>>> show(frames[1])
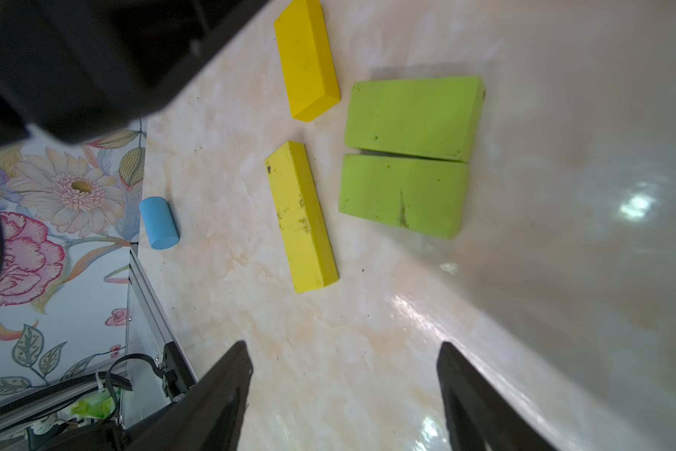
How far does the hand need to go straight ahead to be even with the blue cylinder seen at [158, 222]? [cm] 20.3
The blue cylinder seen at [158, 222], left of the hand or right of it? left
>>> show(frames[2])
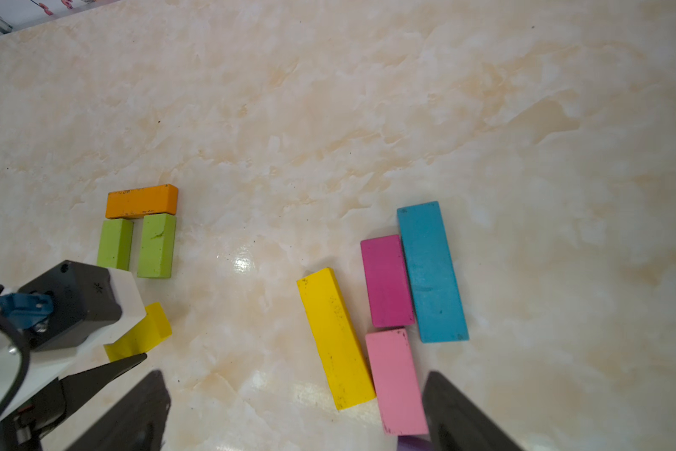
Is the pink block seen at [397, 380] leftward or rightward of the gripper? right
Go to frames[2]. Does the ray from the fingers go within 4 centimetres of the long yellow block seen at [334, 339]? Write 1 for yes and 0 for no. 0
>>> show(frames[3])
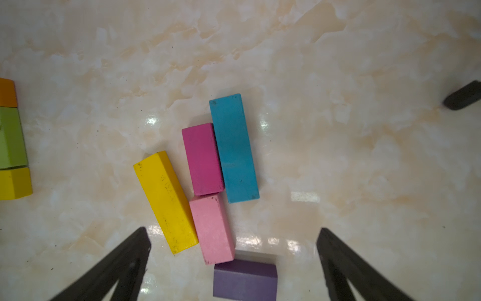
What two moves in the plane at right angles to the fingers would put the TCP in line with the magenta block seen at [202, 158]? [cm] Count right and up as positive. [-3.2, +0.8]
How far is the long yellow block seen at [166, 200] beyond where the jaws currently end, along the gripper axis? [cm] 6.0
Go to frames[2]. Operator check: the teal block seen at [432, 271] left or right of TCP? right
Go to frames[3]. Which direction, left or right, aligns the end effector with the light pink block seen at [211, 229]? left
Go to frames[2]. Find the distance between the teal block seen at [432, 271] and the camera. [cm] 20.2
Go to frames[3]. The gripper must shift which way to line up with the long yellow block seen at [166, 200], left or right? left
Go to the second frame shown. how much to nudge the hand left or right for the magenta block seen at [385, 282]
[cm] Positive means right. +6.2
